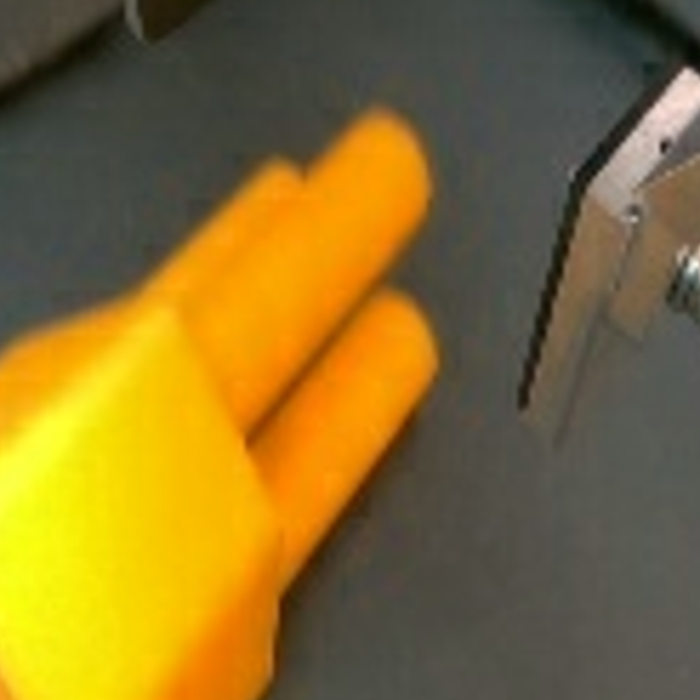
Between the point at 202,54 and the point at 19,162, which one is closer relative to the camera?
the point at 19,162

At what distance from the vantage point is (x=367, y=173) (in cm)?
15.7

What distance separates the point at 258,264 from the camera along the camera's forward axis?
0.14 m

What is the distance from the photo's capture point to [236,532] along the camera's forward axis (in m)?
0.12

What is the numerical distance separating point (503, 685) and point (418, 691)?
0.02 m

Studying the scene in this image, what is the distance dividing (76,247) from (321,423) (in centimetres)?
8.1

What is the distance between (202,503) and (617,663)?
0.305 feet

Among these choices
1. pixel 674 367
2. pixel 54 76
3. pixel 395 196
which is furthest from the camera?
pixel 54 76

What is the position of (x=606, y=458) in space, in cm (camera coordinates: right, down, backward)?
(5.5, 1.7, -19.4)

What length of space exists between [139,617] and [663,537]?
11.7 cm

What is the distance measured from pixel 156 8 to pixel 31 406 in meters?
0.06

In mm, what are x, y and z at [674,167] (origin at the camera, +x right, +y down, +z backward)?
(38, -16, -105)

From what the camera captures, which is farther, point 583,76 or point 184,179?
point 583,76

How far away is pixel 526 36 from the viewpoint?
257 millimetres

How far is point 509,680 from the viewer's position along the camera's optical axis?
169mm

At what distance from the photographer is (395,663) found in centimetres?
16.9

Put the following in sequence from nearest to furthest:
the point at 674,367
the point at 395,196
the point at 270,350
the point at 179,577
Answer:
the point at 179,577 < the point at 270,350 < the point at 395,196 < the point at 674,367

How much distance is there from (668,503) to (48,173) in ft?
0.51

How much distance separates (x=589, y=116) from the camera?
243 mm

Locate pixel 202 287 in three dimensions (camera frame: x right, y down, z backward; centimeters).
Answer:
(-2.3, -0.7, -14.0)

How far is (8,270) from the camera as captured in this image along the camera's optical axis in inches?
8.04

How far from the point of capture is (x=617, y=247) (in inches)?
4.45

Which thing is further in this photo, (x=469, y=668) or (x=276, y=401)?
(x=469, y=668)
